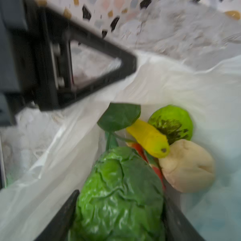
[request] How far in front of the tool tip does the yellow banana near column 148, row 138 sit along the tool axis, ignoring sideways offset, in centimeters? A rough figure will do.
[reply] 9 cm
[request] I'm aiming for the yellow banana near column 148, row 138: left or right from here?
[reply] Right
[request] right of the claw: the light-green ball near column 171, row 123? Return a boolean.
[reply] True
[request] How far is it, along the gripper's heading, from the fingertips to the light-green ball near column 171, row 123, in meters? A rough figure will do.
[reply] 0.13 m
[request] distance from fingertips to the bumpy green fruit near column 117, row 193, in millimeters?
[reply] 27 mm
